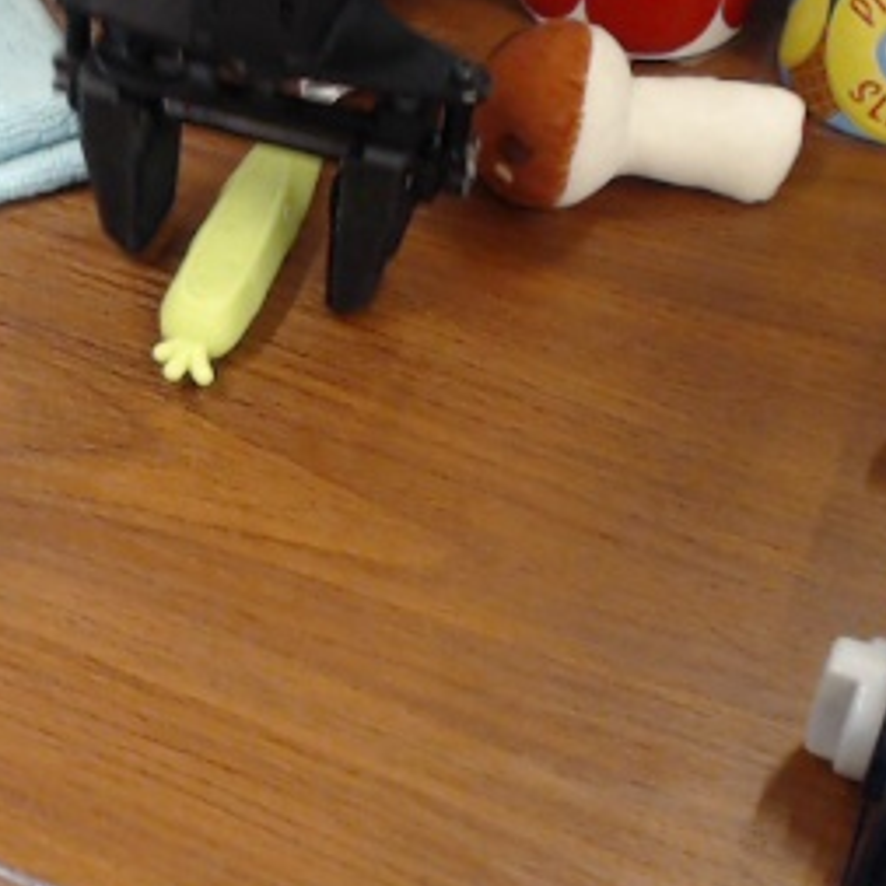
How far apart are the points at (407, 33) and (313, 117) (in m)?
0.03
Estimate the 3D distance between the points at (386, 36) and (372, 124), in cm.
2.0
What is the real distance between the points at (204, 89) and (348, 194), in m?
0.04
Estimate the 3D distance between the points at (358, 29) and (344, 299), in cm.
6.4
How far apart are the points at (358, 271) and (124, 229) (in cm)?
5.9
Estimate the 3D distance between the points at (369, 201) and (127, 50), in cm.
6.5
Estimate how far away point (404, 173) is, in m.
0.46
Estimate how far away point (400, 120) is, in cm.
46.4
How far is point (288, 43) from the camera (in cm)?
45.4
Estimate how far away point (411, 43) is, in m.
0.47
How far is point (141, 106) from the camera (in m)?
0.48
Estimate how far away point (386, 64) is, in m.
0.46
